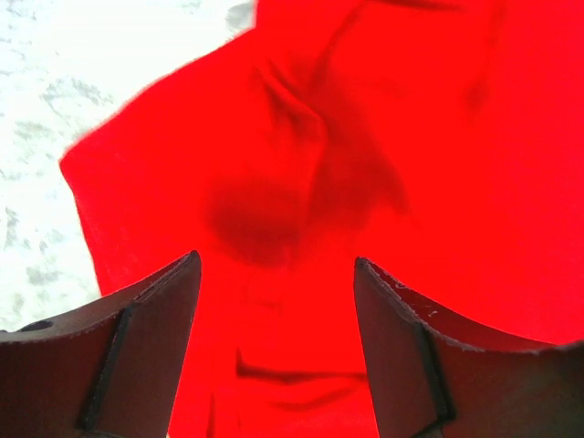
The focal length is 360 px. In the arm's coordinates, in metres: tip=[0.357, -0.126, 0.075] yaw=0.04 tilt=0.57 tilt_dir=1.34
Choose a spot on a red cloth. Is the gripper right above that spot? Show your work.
Red cloth: pixel (404, 134)
Going straight down, the gripper lands at: (264, 217)
Gap right in the image ≈ 0.079 m
Gap up in the image ≈ 0.047 m
Image right, in the arm's axes = (cos(yaw), sin(yaw)) = (cos(0.04), sin(0.04)) = (0.999, 0.040)
Image up, in the arm's axes = (-sin(yaw), cos(yaw)) = (-0.040, 0.999)
Move = gap right × image right + gap up × image up = 0.079 × (0.999, 0.040) + 0.047 × (-0.040, 0.999) = (0.077, 0.050) m
New position = tip + move = (0.357, -0.126) + (0.077, 0.050) = (0.434, -0.076) m
Length of the move = √(0.077² + 0.050²) = 0.092 m
Lined up (within 0.02 m)? 0.092 ≥ 0.02, so no
